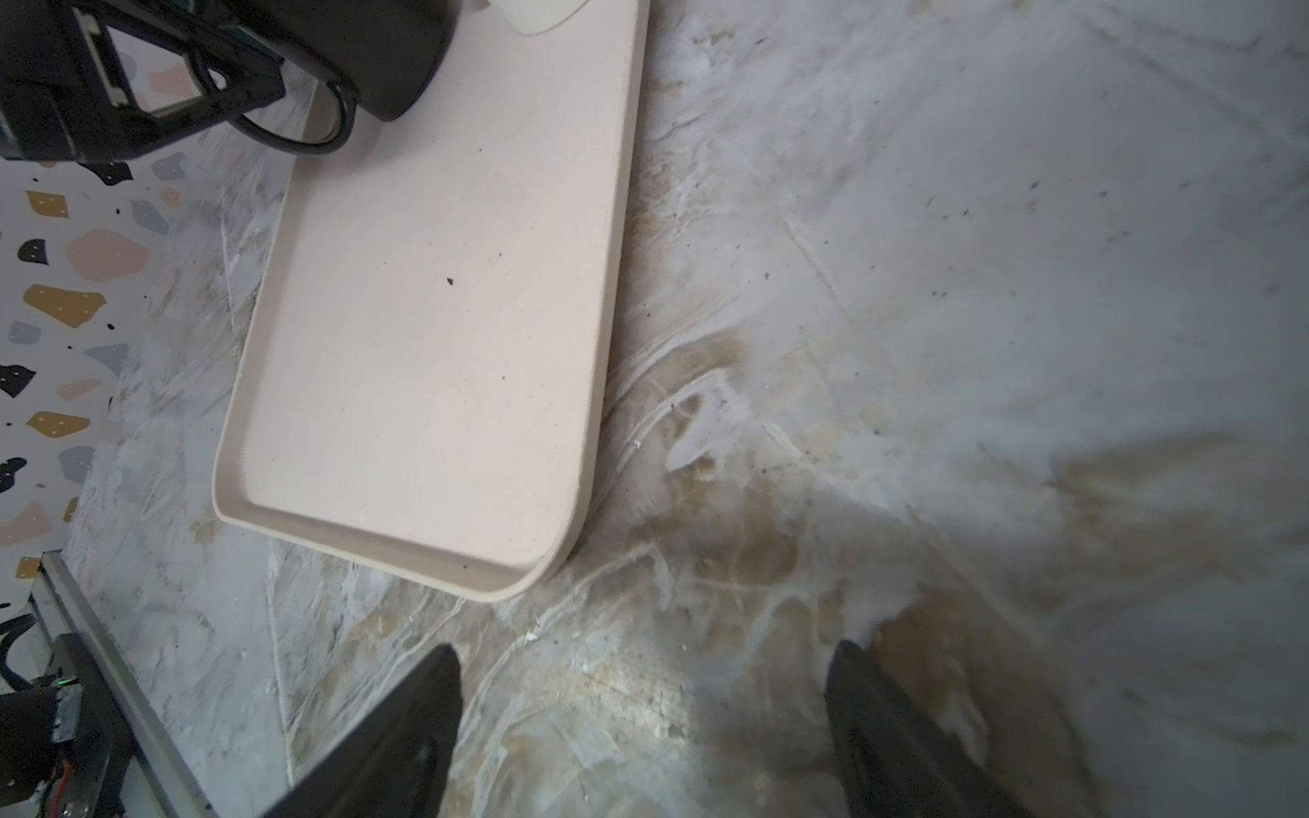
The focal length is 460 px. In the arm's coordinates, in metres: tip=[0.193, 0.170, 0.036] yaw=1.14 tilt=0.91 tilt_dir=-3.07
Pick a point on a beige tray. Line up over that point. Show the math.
Beige tray: at (406, 450)
Going straight down, the gripper lands at: (699, 649)
Gap right in the image ~ -0.131 m
Gap up in the image ~ 0.061 m
Image right, in the arm's axes = (cos(yaw), sin(yaw)) = (cos(1.14), sin(1.14)) = (0.418, 0.909)
Image up, in the arm's axes = (-sin(yaw), cos(yaw)) = (-0.909, 0.418)
Move = gap right * image right + gap up * image up = -0.131 * (0.418, 0.909) + 0.061 * (-0.909, 0.418) = (-0.110, -0.094) m
New position = tip + move = (0.193, 0.170) + (-0.110, -0.094) = (0.083, 0.076) m
Distance to move = sqrt((-0.110)**2 + (-0.094)**2) = 0.145 m
Lined up before the move (within 0.02 m)? 0.145 >= 0.02, so no
